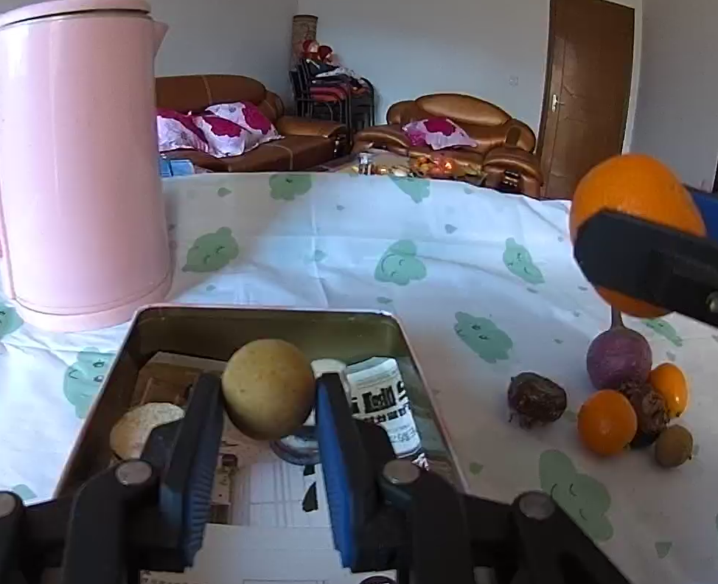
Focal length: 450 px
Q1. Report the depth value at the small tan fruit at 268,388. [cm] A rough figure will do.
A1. Its depth is about 11 centimetres.

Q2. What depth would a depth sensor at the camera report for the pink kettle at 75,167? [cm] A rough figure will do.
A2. The pink kettle at 75,167 sits about 24 centimetres away.

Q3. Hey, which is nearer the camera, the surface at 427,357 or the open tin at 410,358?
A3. Pretty sure it's the open tin at 410,358.

